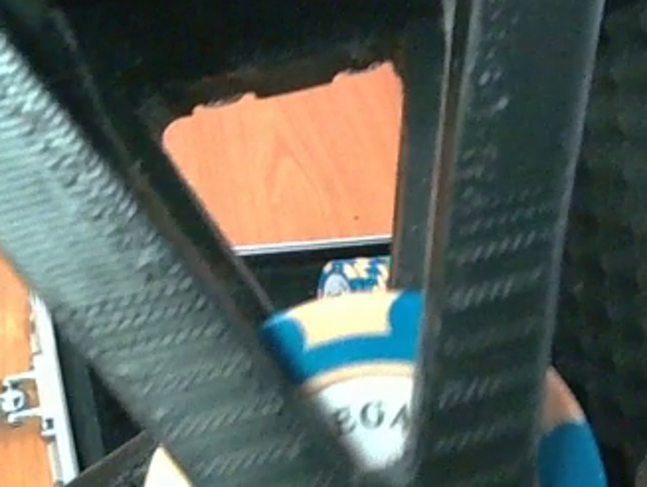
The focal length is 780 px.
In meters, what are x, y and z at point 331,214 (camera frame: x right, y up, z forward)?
(0.005, 0.016, 0.439)

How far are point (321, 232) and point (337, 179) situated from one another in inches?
1.79

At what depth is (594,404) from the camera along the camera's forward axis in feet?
1.124

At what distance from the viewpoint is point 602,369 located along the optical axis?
1.100 ft

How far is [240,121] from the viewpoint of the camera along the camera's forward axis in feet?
1.512

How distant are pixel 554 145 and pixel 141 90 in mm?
53

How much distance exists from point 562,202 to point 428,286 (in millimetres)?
12

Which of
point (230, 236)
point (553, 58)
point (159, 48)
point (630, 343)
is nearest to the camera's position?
point (553, 58)

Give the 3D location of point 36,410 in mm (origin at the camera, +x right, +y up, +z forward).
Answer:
(-100, -58, 286)

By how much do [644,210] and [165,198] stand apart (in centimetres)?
27.5

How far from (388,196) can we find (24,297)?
21.2 centimetres

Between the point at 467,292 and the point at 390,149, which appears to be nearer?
the point at 467,292

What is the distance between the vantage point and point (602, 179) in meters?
0.320

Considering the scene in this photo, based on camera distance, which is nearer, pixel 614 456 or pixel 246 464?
pixel 246 464

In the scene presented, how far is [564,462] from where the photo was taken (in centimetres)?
6.6

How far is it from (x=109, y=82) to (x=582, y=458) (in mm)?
53

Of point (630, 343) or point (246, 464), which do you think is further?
point (630, 343)

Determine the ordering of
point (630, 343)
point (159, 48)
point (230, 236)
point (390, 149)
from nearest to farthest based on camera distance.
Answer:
point (159, 48) → point (630, 343) → point (230, 236) → point (390, 149)

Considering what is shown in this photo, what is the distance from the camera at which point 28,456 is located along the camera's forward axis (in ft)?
0.995

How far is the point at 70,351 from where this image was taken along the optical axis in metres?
0.298

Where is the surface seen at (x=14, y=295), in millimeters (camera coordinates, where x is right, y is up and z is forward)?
(-129, -22, 344)

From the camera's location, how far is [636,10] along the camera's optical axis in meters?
0.286

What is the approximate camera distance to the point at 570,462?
0.218 ft
